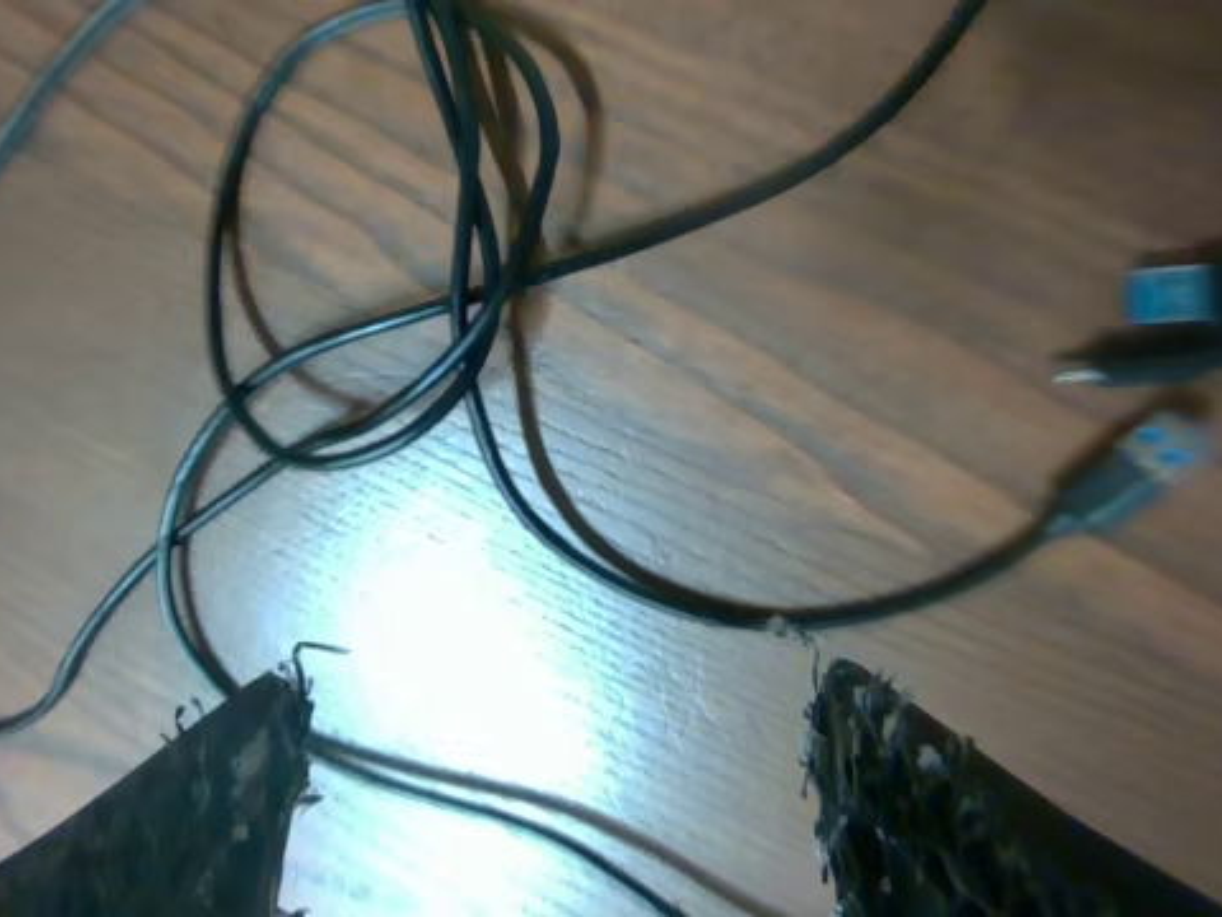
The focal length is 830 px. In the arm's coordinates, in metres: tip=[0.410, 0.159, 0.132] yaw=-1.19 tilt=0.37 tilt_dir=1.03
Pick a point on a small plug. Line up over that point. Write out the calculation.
Small plug: pixel (1121, 480)
Where the gripper would land: (648, 517)
Gap right in the picture ≈ 0.111 m
Gap up in the picture ≈ 0.016 m
Picture right, in the arm's axes = (cos(yaw), sin(yaw)) = (cos(-1.19), sin(-1.19)) = (0.372, -0.928)
Picture up, in the arm's axes = (-sin(yaw), cos(yaw)) = (0.928, 0.372)
Move = gap right × picture right + gap up × picture up = 0.111 × (0.372, -0.928) + 0.016 × (0.928, 0.372) = (0.056, -0.097) m
Target = tip + move = (0.410, 0.159) + (0.056, -0.097) = (0.466, 0.062) m
Length of the move = √(0.056² + (-0.097)²) = 0.112 m
Lined up before the move (within 0.02 m)? 0.112 ≥ 0.02, so no
